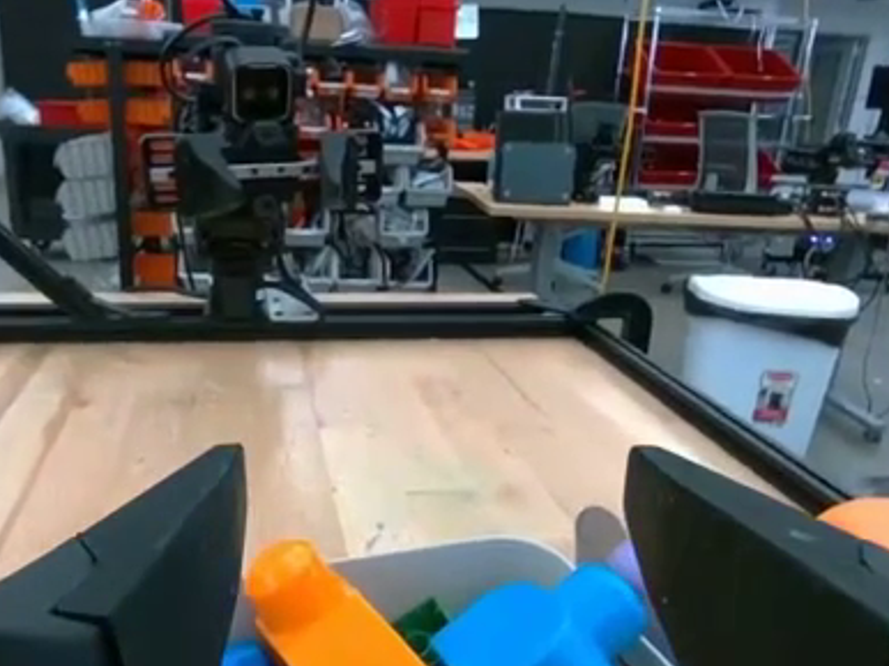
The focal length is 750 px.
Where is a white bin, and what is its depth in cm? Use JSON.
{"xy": [768, 321], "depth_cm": 198.3}
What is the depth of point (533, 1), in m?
4.882
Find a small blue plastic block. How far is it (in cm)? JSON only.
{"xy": [528, 648], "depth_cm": 20.5}
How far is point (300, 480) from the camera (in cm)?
48.2
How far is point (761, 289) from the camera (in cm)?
211.5
